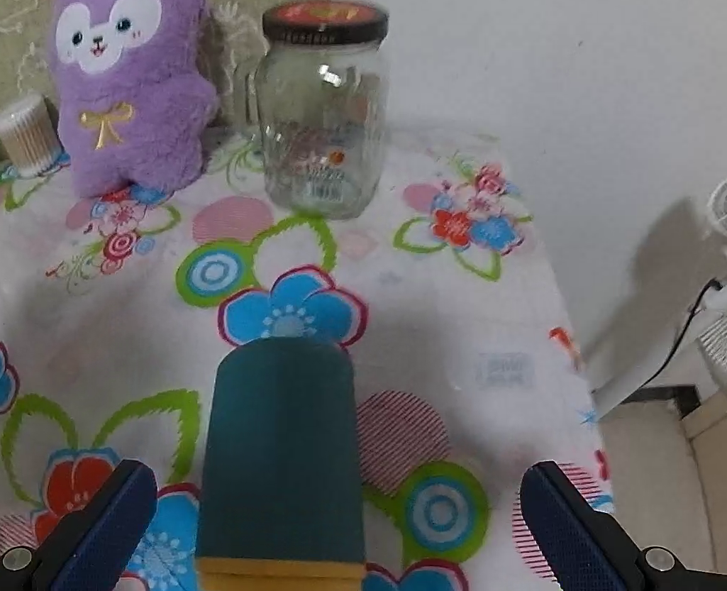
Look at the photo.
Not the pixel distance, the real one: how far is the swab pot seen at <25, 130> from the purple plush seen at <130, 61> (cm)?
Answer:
16.7
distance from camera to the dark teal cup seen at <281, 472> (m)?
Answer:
0.144
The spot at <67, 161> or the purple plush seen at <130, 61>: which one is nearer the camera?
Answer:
purple plush seen at <130, 61>
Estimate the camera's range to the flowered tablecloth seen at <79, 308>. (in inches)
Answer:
9.6
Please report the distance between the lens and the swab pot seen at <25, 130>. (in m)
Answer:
0.300
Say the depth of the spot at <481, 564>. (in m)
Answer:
0.171
